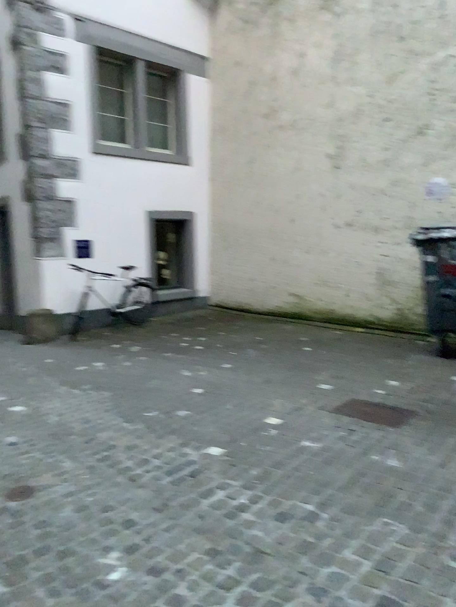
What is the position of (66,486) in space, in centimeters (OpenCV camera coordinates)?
(-91, 107, 283)

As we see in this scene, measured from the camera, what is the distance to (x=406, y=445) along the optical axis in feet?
10.2

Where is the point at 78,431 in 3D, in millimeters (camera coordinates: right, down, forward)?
(-1083, 983, 3660)

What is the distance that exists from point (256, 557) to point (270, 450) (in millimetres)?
1021

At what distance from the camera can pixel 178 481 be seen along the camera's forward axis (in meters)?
2.85

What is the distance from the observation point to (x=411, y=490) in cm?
262

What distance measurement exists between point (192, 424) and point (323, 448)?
101 centimetres

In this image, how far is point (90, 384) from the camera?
4.83m

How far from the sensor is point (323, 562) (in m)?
2.12

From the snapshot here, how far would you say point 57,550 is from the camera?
2232 mm

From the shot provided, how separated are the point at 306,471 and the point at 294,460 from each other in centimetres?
16

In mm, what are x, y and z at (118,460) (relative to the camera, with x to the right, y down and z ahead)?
(-679, 1026, 3152)

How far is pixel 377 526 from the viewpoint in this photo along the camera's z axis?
2.34 meters

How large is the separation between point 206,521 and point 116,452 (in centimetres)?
103

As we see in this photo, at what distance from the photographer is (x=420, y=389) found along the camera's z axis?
13.6ft

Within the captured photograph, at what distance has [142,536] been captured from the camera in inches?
91.7
